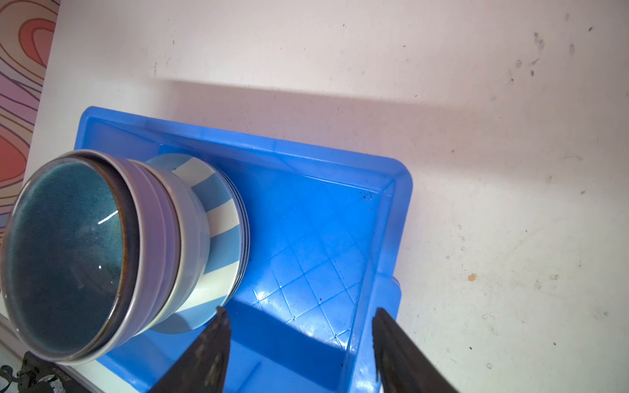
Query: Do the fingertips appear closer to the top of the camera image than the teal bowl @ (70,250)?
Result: no
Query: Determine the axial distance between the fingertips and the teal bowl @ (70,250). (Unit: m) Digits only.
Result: 0.108
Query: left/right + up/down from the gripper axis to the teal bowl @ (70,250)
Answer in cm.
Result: left 22.2 / down 5.3
